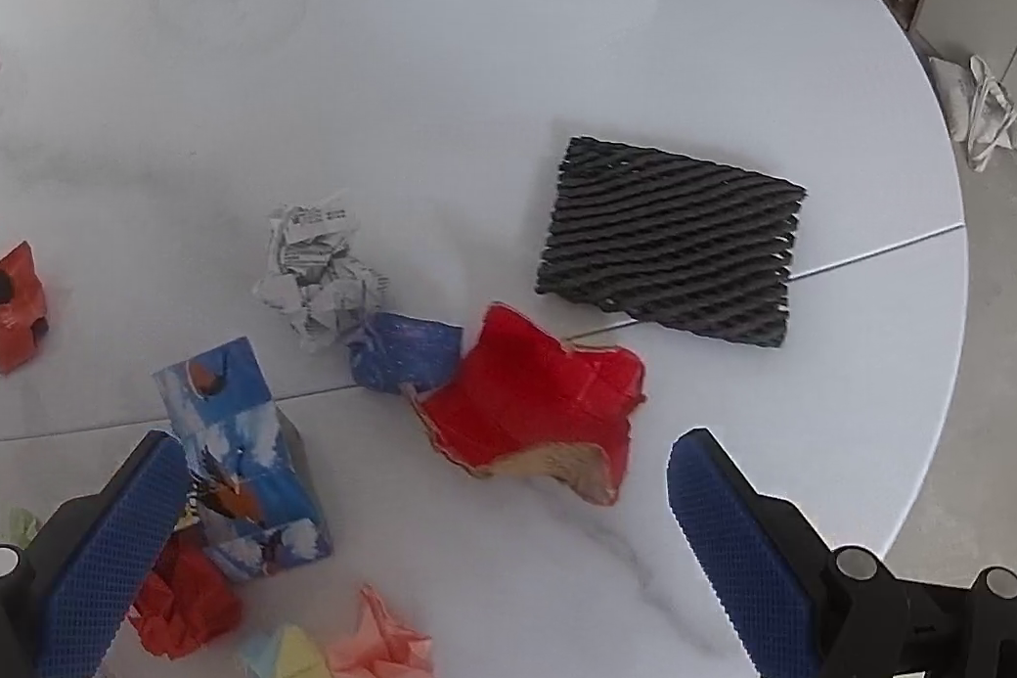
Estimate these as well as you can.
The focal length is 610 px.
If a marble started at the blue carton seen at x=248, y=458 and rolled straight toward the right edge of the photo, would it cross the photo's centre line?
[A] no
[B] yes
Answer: [B] yes
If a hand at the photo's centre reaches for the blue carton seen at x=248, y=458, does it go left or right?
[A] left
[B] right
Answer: [A] left
